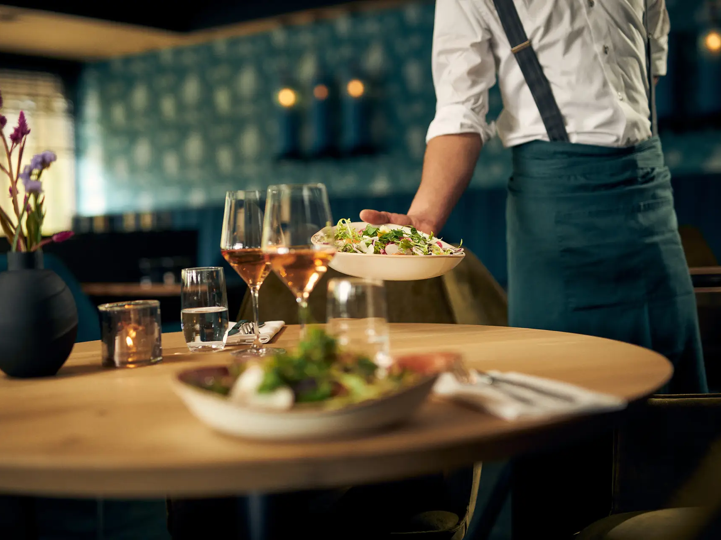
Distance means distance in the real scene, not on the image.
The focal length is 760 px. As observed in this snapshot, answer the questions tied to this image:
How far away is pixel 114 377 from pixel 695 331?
50.2 inches

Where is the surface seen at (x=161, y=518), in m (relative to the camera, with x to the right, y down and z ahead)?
(-0.71, 0.88, 2.70)

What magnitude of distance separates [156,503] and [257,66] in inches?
232

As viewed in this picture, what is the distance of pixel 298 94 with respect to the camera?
7519 mm

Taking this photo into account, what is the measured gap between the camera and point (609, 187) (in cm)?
167

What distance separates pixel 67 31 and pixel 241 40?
182 cm

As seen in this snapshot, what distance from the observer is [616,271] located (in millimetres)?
1659

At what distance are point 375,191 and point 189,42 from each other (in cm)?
303

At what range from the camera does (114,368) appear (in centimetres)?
105

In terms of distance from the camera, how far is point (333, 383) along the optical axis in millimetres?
658

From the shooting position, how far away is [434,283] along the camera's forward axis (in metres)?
1.86

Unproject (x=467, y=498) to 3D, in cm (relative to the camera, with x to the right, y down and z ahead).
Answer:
(20, 43, 142)

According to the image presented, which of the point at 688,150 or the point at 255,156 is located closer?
the point at 688,150

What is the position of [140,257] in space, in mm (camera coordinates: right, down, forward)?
(-1875, -106, 6499)

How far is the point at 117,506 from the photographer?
9.31ft

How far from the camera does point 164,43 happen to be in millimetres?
8534

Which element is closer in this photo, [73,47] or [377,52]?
[377,52]

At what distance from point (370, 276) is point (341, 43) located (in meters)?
6.32

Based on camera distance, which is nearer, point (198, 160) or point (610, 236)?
point (610, 236)

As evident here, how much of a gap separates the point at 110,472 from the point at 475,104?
1415 mm

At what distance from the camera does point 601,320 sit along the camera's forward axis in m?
1.67

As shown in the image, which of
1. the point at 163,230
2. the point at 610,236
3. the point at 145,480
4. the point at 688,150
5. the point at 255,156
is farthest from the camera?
the point at 255,156

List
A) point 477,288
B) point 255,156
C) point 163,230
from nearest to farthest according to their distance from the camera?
1. point 477,288
2. point 163,230
3. point 255,156
